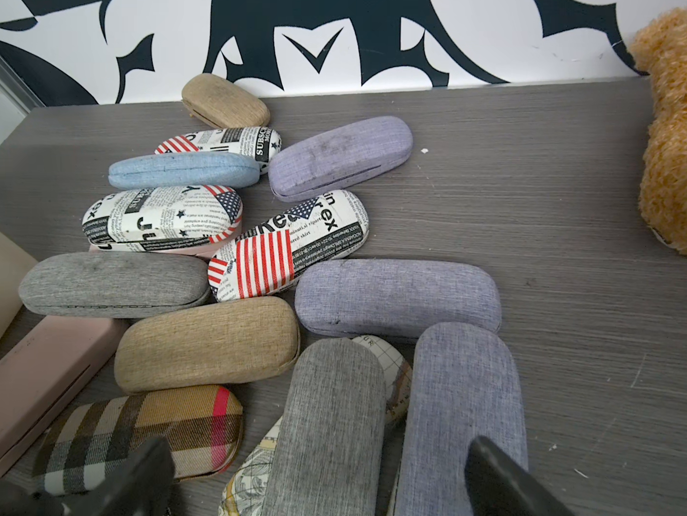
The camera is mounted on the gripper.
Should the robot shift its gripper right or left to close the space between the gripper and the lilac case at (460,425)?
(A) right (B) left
(A)
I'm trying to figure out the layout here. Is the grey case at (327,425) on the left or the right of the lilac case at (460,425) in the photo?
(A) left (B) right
(A)
